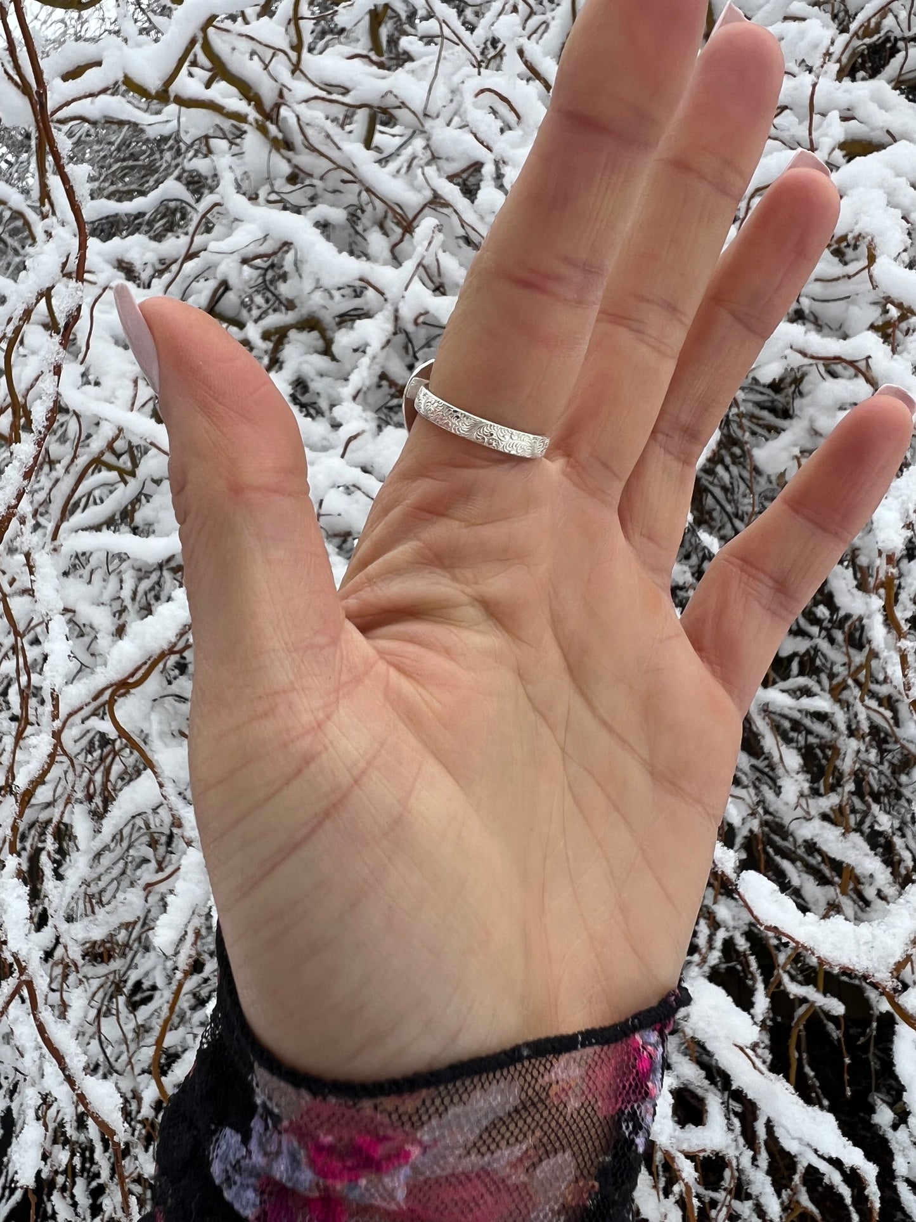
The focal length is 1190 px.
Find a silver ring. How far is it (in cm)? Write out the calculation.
Pixel: (466, 419)
Edges: (404, 390), (542, 456)
Apparent size = √((542 − 404)² + (456 − 390)²) = 153 px
Physical size ≈ 2.1 cm
Distance = focal length × physical size / apparent size = 1190 × 2.1 / 153 = 16.3 cm
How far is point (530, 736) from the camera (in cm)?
16.5
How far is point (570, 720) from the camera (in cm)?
17.1
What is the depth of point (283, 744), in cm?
13.5
